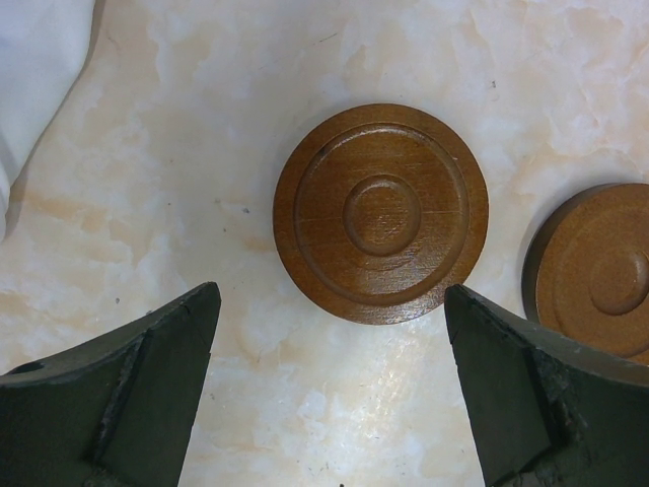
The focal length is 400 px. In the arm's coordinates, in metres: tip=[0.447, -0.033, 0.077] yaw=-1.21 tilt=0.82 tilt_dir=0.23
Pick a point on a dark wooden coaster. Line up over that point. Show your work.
Dark wooden coaster: at (381, 208)
Going straight down, the gripper lands at: (319, 277)
Error right in the image ≈ 0.032 m
Error up in the image ≈ 0.034 m
Image right, in the arm's axes = (cos(yaw), sin(yaw)) = (cos(-1.21), sin(-1.21)) = (0.353, -0.936)
Image up, in the arm's axes = (-sin(yaw), cos(yaw)) = (0.936, 0.353)
Move = error right * image right + error up * image up = 0.032 * (0.353, -0.936) + 0.034 * (0.936, 0.353) = (0.043, -0.018) m
Goal = tip + move = (0.447, -0.033) + (0.043, -0.018) = (0.490, -0.051) m
Distance to move = sqrt(0.043^2 + (-0.018)^2) = 0.047 m
Already lined up (within 0.02 m)? 0.047 >= 0.02, so no
